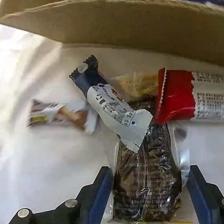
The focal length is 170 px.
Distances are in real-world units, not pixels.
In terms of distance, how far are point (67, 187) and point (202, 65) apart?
15.4 centimetres

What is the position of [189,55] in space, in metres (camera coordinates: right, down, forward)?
(0.057, -0.045, 0.117)

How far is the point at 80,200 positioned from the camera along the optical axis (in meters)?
0.077

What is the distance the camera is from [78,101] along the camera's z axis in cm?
15.6

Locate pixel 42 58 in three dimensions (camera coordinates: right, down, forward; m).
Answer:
(-0.089, -0.066, 0.195)

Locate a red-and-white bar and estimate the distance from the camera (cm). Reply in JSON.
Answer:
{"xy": [214, 99], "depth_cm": 9.9}

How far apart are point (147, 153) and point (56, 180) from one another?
95 mm

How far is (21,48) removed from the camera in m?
0.226

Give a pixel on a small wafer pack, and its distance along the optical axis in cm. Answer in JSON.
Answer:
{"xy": [58, 116], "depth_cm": 15.2}

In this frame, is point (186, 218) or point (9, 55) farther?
point (9, 55)

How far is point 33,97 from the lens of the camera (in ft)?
0.609

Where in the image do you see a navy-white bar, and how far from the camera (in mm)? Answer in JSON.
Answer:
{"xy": [111, 102], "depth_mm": 114}

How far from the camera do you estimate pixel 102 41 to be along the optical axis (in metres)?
0.150

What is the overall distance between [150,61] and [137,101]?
0.041 meters

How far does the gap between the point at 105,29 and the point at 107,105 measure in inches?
2.16

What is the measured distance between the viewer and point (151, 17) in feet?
0.248

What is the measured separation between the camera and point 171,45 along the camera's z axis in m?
0.111

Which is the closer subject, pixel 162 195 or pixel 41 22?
pixel 162 195

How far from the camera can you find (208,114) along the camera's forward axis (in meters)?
0.101

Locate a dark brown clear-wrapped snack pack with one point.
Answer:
(147, 177)

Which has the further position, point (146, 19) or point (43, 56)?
point (43, 56)
